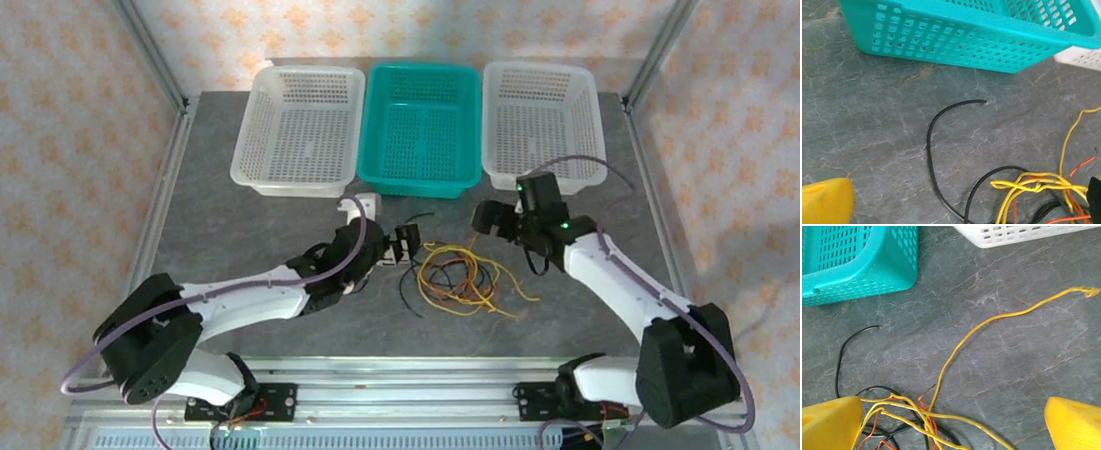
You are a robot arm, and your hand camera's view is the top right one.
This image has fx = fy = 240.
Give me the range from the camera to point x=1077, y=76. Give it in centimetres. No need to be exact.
35 cm.

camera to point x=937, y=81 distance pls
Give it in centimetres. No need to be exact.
I'd say 26 cm.

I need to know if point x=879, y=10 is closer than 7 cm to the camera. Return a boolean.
False

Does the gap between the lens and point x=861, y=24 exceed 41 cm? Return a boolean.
False

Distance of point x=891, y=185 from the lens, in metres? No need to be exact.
0.20 m from the camera.

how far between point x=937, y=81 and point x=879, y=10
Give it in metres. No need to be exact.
Around 0.11 m, point to point.

